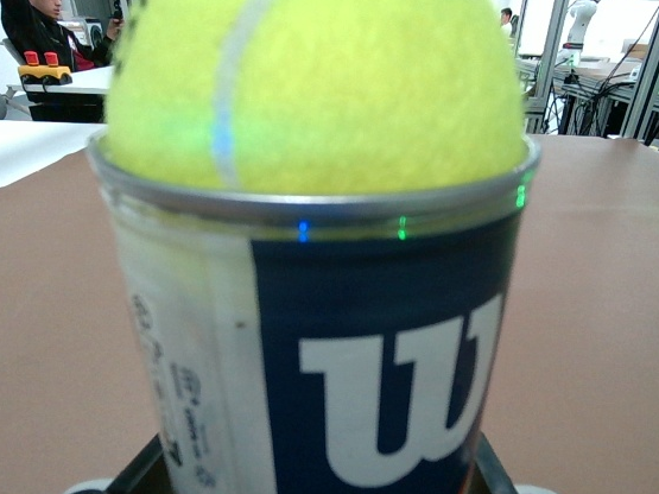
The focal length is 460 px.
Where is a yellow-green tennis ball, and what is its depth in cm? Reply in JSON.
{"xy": [316, 93], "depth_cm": 6.5}
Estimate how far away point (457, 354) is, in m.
0.082
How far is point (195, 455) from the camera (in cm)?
8.7
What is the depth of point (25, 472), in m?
0.257
